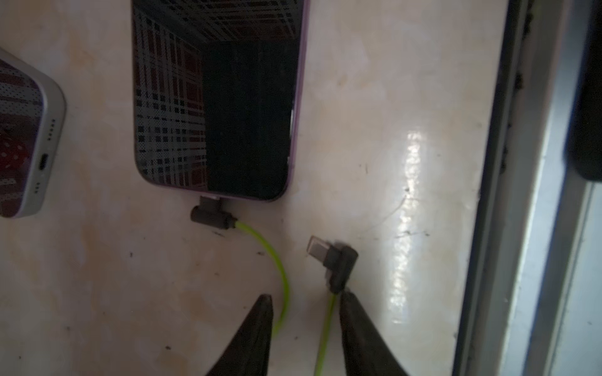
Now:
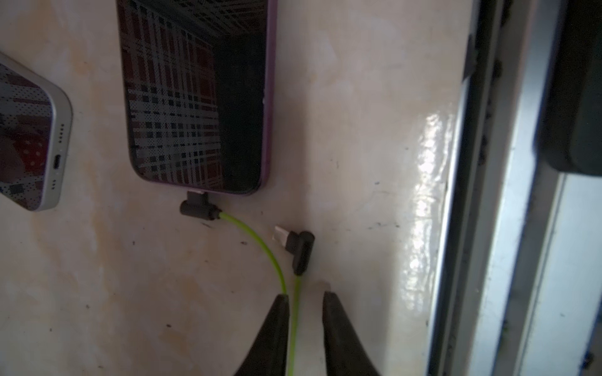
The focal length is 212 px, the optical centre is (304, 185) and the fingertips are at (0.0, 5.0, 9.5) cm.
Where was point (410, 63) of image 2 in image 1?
[442, 69]
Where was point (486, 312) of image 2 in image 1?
[515, 323]
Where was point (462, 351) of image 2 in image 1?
[488, 363]
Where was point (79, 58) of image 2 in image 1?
[78, 47]
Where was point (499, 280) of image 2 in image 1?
[528, 289]
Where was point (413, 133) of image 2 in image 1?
[445, 139]
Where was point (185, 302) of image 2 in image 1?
[188, 320]
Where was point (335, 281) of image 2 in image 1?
[361, 293]
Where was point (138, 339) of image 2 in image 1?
[129, 365]
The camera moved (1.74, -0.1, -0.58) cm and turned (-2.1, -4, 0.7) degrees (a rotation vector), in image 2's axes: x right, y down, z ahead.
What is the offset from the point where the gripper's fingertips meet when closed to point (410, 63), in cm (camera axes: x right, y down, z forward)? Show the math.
Same point in image 1: (442, 69)
Lens distortion: small
Without the rotation = (442, 69) rotated by (2.1, 4, -0.7) degrees = (466, 51)
Parallax in x = 466 − 410 = 56 px
Pixels from centre = 466 − 304 = 162 px
Depth = (focal length × move right − pixels from centre × move ahead) ÷ parallax = (212 × 1.74 − 162 × (-0.58)) ÷ 56 = (368.88 − (-93.96)) ÷ 56 = 462.84 ÷ 56 = 8.3 cm
Right of the camera ≈ 4.1 cm
Down from the camera ≈ -4.5 cm
From the fingertips = (right, down, depth) − fingertips = (4.1, -4.5, 8.3) − (0.0, 5.0, 9.5) = (4.1, -9.5, -1.2) cm
Would closing now pinch that exact spot? no
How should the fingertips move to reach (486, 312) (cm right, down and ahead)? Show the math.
Same point in image 1: (515, 323)
Lens distortion: small
Without the rotation = (515, 323) rotated by (2.1, 4, -0.7) degrees = (543, 319)
Parallax in x = 543 − 486 = 57 px
Pixels from centre = 543 − 304 = 239 px
Depth = (focal length × move right − pixels from centre × move ahead) ÷ parallax = (212 × 1.74 − 239 × (-0.58)) ÷ 57 = (368.88 − (-138.62)) ÷ 57 = 507.5 ÷ 57 = 8.9 cm
Right of the camera ≈ 7.7 cm
Down from the camera ≈ 5.0 cm
From the fingertips = (right, down, depth) − fingertips = (7.7, 5.0, 8.9) − (0.0, 5.0, 9.5) = (7.7, 0.0, -0.6) cm
Would closing now pinch that exact spot? no
